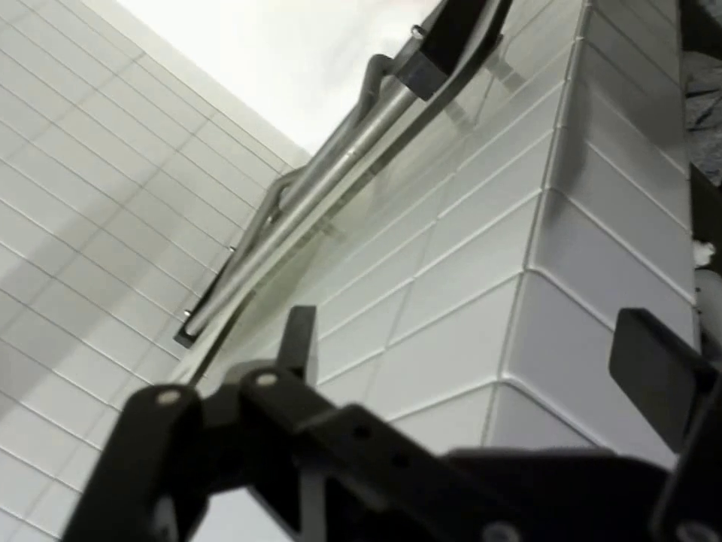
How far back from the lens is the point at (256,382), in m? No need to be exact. The estimated depth of the point at (256,382) from the camera is 0.11 m.
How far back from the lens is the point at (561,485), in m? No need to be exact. The estimated depth of the point at (561,485) from the camera is 0.09 m.
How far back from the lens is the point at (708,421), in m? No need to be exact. The estimated depth of the point at (708,421) from the camera is 0.09 m.
